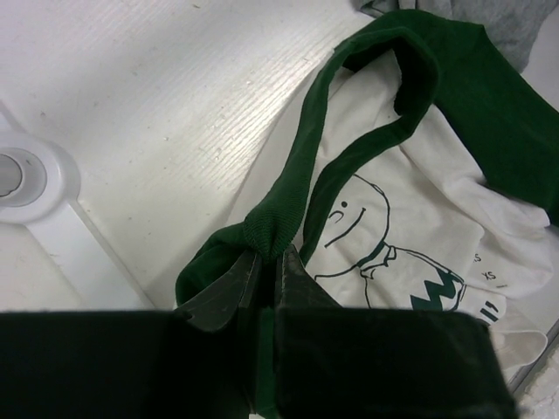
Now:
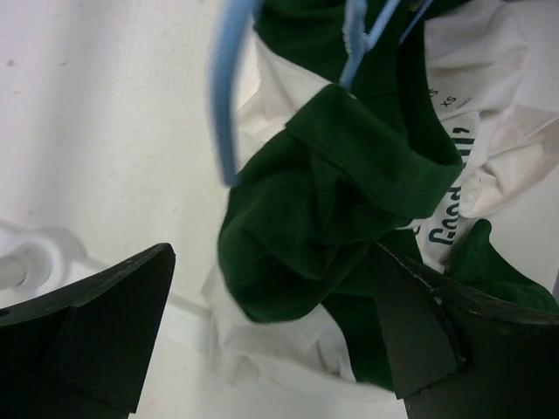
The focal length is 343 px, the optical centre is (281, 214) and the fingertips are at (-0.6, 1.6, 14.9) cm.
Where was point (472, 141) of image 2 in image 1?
[495, 320]
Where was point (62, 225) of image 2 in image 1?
[72, 154]
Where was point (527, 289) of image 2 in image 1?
out of view
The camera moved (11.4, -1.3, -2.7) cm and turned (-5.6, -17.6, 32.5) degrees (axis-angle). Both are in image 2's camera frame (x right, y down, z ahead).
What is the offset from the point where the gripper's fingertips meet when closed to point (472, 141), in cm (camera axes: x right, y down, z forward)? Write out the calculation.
Same point in image 1: (495, 320)
Lens distortion: small
With the camera's turn undone = (495, 320) rotated by (5.6, 17.6, -32.5) degrees = (700, 107)
Parallax in x = 700 - 472 = 228 px
Pixels from centre = 700 - 281 = 419 px
Depth = (focal length × move right - pixels from centre × move ahead) / parallax = (343 × 11.4 - 419 × (-2.7)) / 228 = (3910.2 - (-1131.3)) / 228 = 5041.5 / 228 = 22.1 cm
Right of the camera = (x - centre x) × depth / focal length = (472 - 281) × 22.1 / 343 = 12.3 cm
Down from the camera = (y - centre y) × depth / focal length = (141 - 214) × 22.1 / 343 = -4.7 cm
Offset = (right, down, depth) - fingertips = (12.3, -4.7, 22.1) - (-0.6, 1.6, 14.9) = (12.9, -6.3, 7.2) cm
Between the fingers? no
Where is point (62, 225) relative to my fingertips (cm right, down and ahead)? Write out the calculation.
Same point in image 1: (72, 154)
Lens distortion: small
With the camera's turn undone = (72, 154) rotated by (5.6, 17.6, -32.5) degrees = (184, 211)
Parallax in x = 184 - 62 = 122 px
Pixels from centre = 184 - 281 = -97 px
Depth = (focal length × move right - pixels from centre × move ahead) / parallax = (343 × 11.4 - (-97) × (-2.7)) / 122 = (3910.2 - 261.9) / 122 = 3648.3 / 122 = 29.9 cm
Right of the camera ≈ -19.4 cm
Down from the camera ≈ 1.0 cm
Offset = (right, down, depth) - fingertips = (-19.4, 1.0, 29.9) - (-0.6, 1.6, 14.9) = (-18.8, -0.6, 15.0) cm
Between the fingers? no
